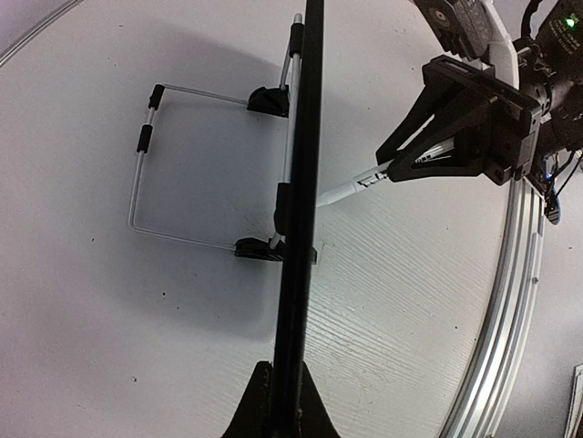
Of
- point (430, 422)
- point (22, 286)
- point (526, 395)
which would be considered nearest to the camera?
point (22, 286)

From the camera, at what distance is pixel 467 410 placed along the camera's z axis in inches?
11.07

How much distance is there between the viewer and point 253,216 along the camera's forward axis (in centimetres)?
28.9

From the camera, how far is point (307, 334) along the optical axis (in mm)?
271

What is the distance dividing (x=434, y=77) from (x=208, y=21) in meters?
0.299

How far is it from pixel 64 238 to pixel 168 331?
0.127 m

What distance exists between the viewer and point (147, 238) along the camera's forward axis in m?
0.256

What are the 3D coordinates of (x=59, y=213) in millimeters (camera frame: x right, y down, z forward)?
(-209, 0, 237)

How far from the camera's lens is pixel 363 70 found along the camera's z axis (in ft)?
1.277

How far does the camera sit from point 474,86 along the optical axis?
0.167m

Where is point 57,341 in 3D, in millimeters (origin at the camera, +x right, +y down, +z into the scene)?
(-198, 113, 207)

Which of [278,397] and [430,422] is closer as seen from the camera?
[278,397]

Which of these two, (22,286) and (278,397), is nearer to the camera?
(278,397)

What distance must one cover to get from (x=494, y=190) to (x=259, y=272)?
0.381 metres

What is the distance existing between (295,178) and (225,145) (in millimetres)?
252

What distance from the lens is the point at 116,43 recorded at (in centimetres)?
30.1

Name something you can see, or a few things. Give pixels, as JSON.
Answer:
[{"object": "wire stand", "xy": [147, 155]}]

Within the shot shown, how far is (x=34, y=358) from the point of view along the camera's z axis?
194 mm
